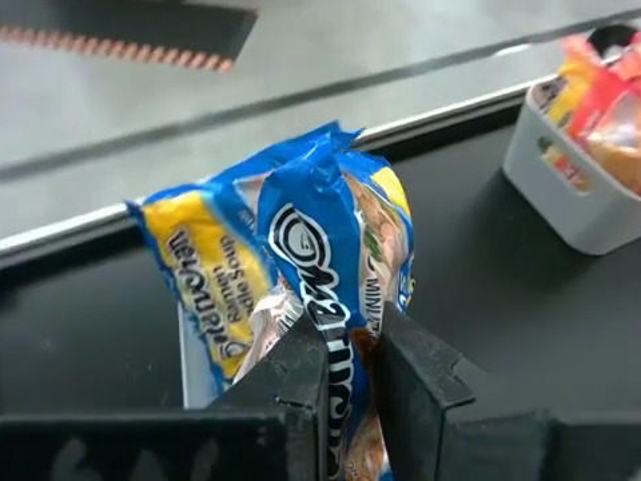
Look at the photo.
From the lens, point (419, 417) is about 6.9 centimetres away.
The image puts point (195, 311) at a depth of 24.1 centimetres.
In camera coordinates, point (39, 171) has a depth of 146.7 centimetres.
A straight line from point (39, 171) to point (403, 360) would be 172.6 centimetres long.
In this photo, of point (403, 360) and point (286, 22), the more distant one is point (286, 22).
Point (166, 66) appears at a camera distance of 182.1 centimetres.
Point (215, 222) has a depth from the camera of 22.3 centimetres.
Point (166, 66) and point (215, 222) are 185.6 centimetres apart.
